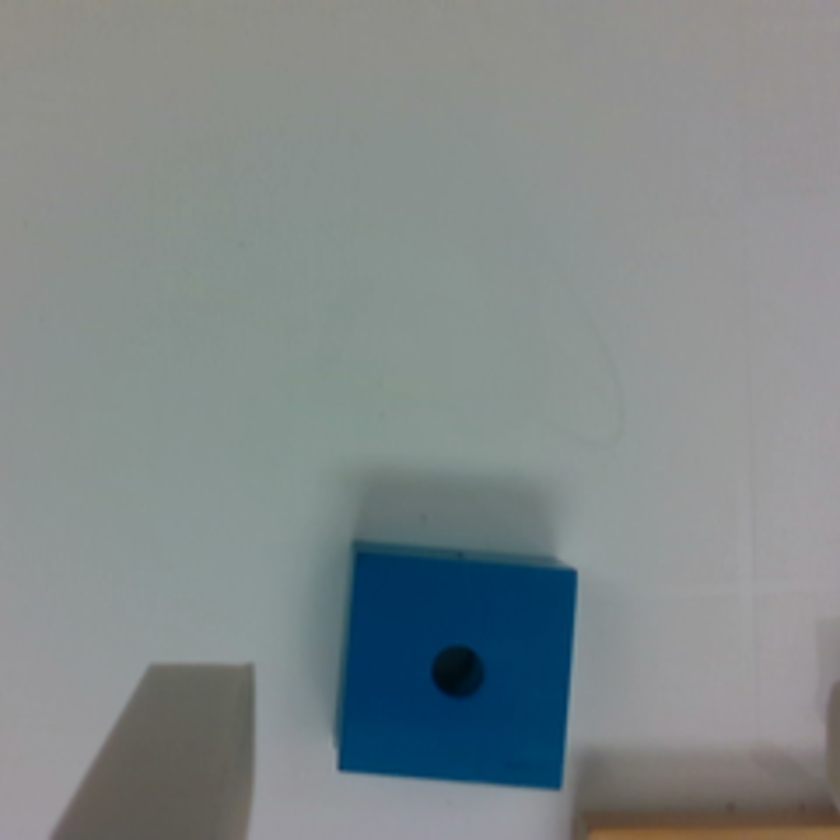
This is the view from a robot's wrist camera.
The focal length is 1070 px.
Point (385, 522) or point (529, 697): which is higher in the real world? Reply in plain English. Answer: Point (529, 697) is higher.
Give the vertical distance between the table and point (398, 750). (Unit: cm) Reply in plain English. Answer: It's 2.4 cm up.
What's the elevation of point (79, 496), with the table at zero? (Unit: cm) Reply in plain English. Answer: Its height is 0.0 cm.
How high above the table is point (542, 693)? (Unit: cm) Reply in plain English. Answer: It's 2.5 cm up.
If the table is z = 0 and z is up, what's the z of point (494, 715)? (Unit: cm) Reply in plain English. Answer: It's 2.4 cm up.
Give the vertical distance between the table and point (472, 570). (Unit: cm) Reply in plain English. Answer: It's 2.4 cm up.
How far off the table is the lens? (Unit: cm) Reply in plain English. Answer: It's 36.5 cm up.
